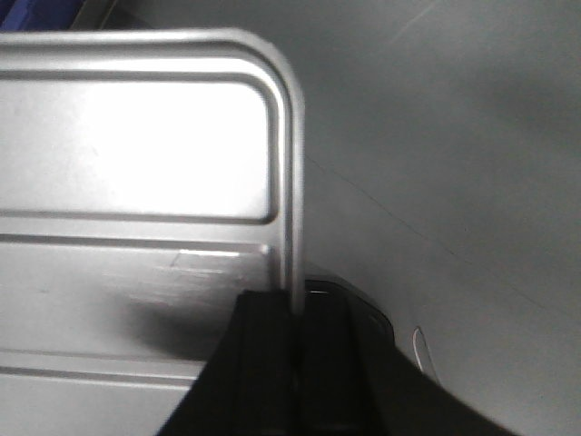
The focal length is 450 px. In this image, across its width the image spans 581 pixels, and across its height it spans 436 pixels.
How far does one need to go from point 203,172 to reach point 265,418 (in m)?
0.061

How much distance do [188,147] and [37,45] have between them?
0.132 ft

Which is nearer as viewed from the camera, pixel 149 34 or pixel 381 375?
pixel 381 375

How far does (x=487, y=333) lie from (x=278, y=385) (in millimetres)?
996

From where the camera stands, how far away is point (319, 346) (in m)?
0.091

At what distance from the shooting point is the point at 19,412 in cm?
14.1

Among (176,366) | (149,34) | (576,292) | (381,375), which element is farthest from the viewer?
(576,292)

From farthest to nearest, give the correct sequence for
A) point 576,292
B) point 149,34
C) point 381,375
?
point 576,292 > point 149,34 > point 381,375

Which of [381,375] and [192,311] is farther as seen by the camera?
[192,311]

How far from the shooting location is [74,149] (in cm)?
11.4

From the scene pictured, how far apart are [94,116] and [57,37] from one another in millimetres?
19

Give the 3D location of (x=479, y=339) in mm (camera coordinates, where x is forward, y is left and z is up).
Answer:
(950, -397, -285)

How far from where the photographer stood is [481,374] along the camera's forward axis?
0.947 meters

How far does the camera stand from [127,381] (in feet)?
0.426

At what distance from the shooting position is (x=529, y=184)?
95.9cm

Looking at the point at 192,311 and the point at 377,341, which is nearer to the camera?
the point at 377,341

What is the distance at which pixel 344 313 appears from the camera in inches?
3.91

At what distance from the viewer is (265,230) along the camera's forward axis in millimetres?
113

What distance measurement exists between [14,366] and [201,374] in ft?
0.284

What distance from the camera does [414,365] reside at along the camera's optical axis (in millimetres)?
81

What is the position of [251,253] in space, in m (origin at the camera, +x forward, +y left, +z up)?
(0.115, 0.010, -0.013)

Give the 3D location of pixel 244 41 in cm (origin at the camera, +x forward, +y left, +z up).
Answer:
(9.7, 1.0, 3.5)

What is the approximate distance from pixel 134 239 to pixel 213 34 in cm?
5.5
